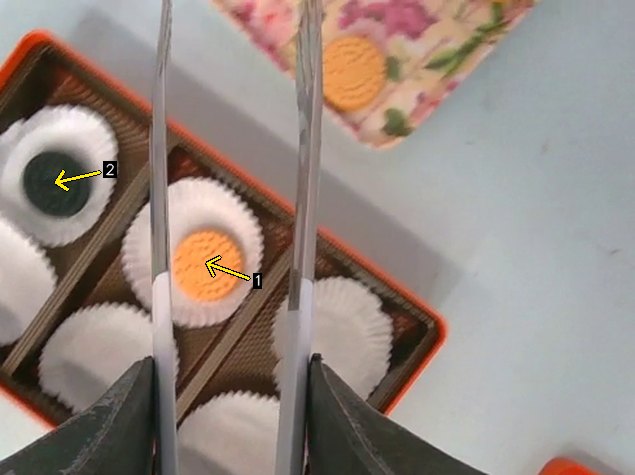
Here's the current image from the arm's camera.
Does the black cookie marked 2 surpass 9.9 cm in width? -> no
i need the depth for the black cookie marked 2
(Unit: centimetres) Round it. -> approximately 38 cm
